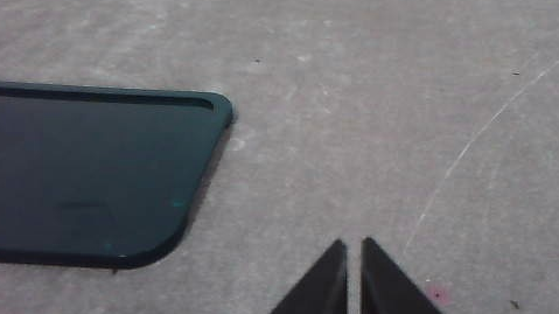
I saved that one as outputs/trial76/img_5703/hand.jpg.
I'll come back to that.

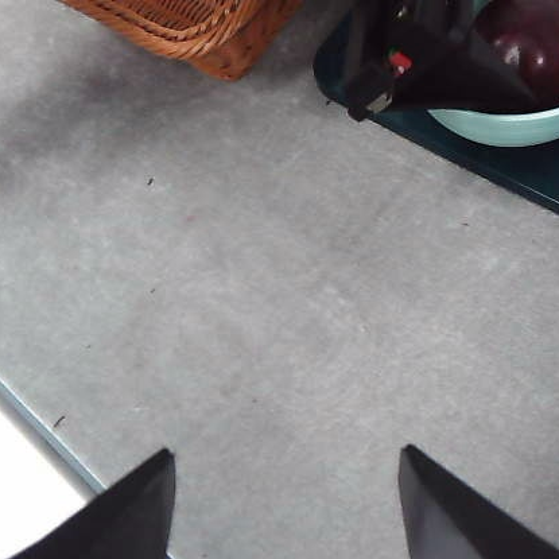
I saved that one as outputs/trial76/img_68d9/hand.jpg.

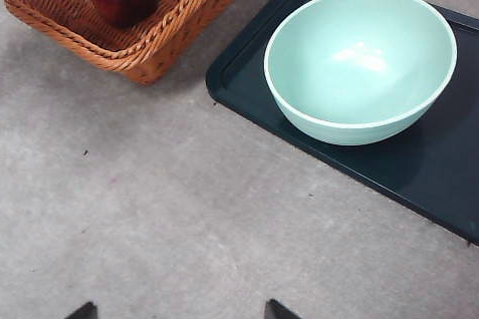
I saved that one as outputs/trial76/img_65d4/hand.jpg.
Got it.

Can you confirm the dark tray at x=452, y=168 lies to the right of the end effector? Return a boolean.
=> true
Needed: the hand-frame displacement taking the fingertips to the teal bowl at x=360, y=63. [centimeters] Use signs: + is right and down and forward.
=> [+14.3, -4.8, +27.3]
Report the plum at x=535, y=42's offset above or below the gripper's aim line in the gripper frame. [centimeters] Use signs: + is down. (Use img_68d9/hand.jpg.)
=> -9.0
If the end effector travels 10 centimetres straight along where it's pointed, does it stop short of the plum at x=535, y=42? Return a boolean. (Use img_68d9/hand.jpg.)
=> true
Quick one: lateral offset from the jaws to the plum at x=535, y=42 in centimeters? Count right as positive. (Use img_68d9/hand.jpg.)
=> +11.1
